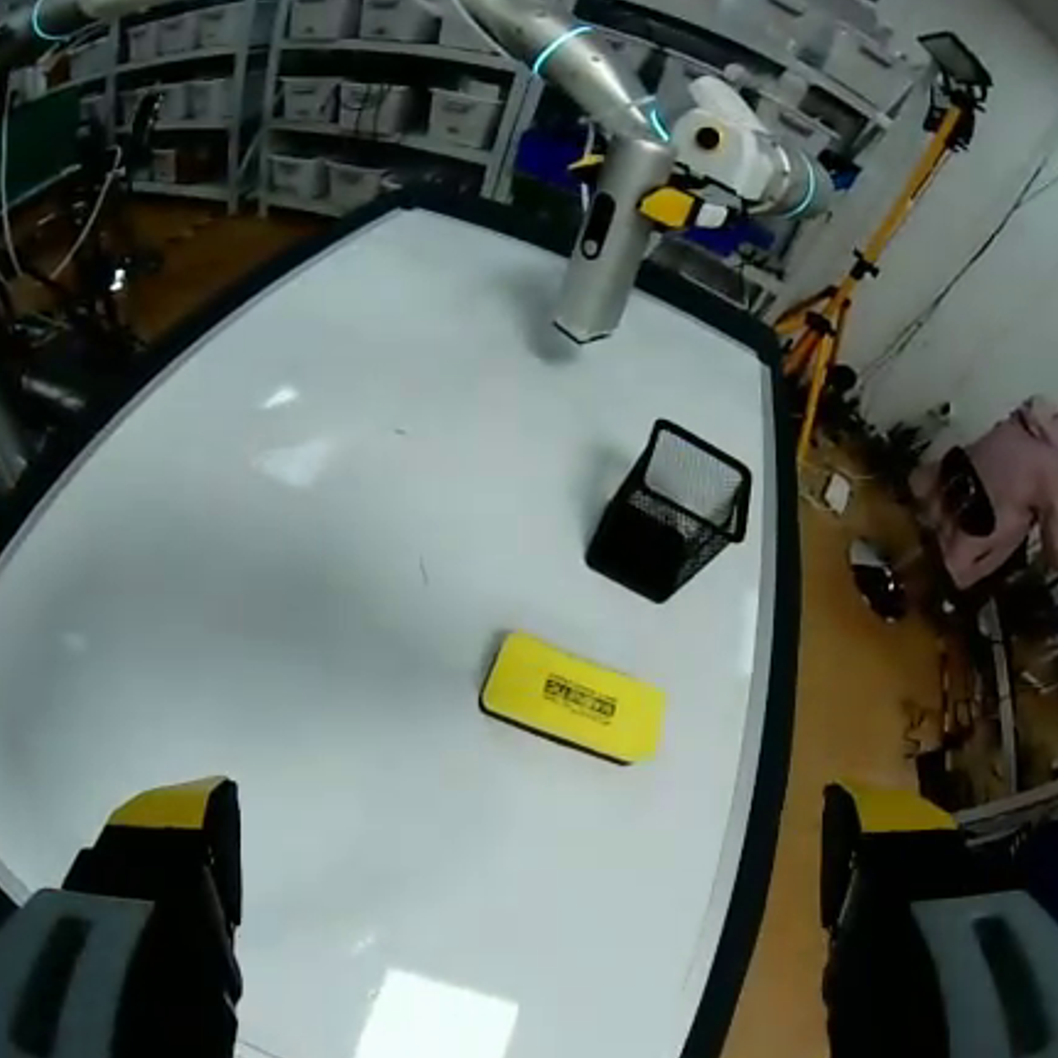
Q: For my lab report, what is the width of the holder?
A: 77 mm
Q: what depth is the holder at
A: 305 mm
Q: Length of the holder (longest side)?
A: 118 mm
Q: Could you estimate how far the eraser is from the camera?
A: 302 mm
